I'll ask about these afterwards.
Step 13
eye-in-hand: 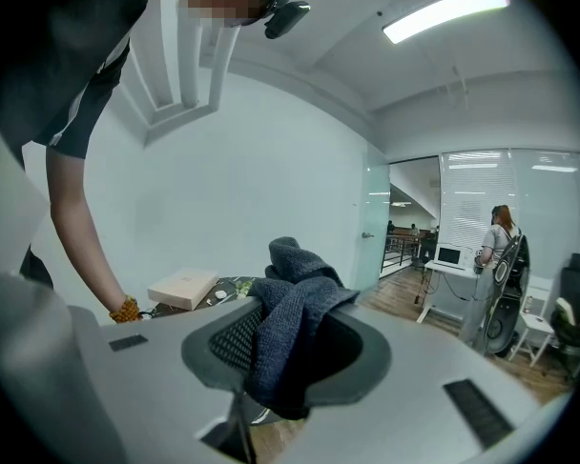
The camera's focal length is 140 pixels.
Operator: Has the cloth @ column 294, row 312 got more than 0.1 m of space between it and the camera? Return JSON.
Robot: {"estimate": false}
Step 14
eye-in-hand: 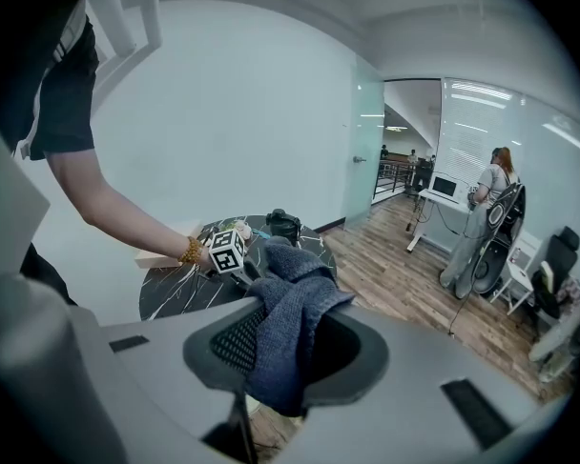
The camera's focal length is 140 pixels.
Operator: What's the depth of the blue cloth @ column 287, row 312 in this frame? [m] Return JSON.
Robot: {"estimate_m": 0.08}
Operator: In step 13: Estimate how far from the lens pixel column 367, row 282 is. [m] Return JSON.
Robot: {"estimate_m": 2.11}
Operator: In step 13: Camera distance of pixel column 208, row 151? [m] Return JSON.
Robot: {"estimate_m": 0.97}
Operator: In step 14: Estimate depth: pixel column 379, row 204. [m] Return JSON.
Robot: {"estimate_m": 2.96}
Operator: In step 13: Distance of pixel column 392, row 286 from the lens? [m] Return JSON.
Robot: {"estimate_m": 2.41}
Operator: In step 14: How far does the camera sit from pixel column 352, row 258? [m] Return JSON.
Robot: {"estimate_m": 1.54}
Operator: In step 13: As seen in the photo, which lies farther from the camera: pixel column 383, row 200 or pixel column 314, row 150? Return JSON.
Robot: {"estimate": "pixel column 383, row 200"}
